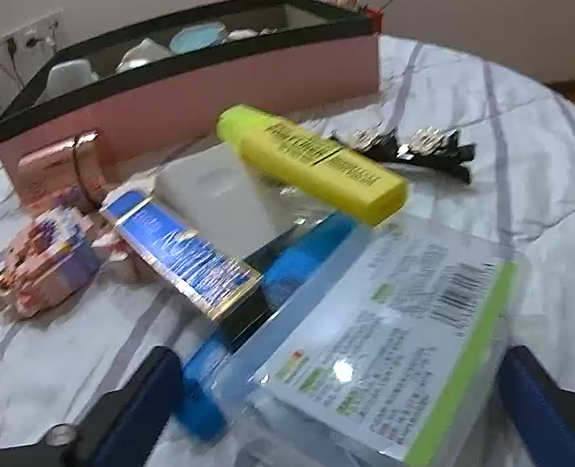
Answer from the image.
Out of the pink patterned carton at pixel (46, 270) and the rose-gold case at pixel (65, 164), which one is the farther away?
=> The rose-gold case
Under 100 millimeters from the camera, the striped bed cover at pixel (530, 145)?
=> No
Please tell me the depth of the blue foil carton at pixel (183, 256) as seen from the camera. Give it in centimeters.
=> 13.0 centimeters
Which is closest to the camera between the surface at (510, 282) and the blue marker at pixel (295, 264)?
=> The surface at (510, 282)
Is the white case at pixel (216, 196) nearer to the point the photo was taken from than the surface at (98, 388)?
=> No
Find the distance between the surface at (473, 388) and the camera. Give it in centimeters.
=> 8.0 centimeters
